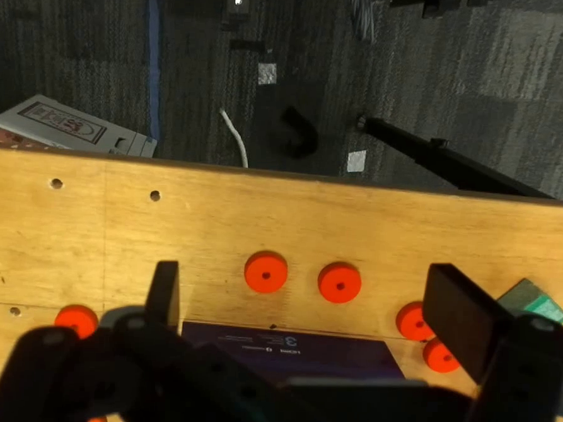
**Depth reading at the holed round orange-red disc seen at [264, 269]?**
39.2 centimeters

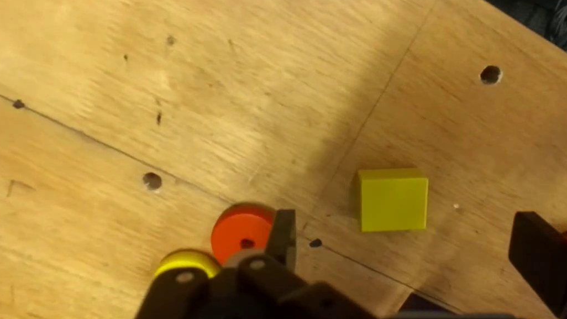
**Depth reading at the small bright yellow rectangular block seen at [392, 189]?**
18.3 centimeters

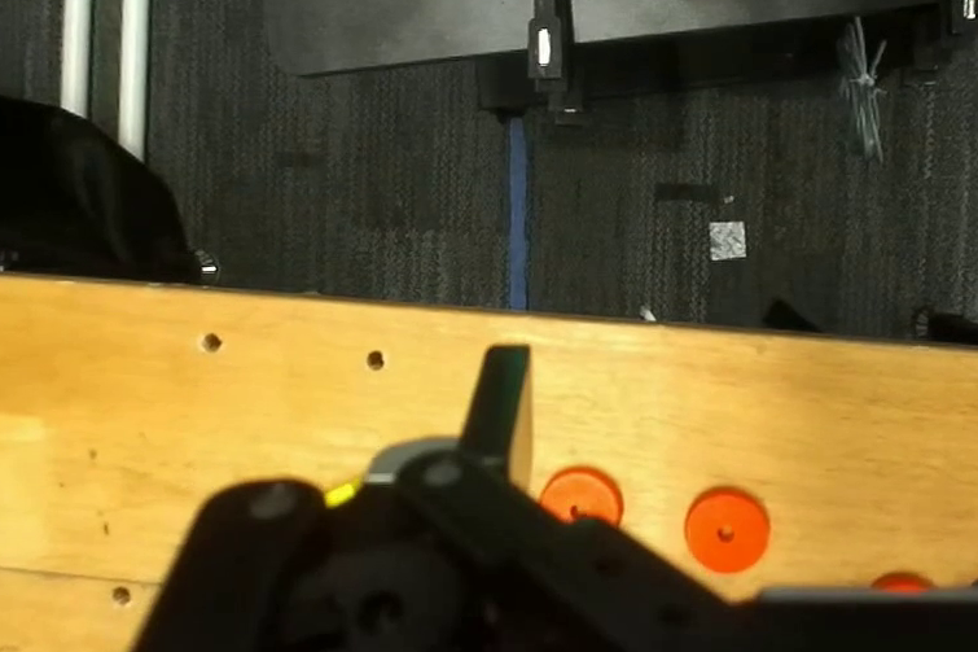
**Depth reading at the holed round orange-red disc seen at [726, 526]?**
42.3 centimeters

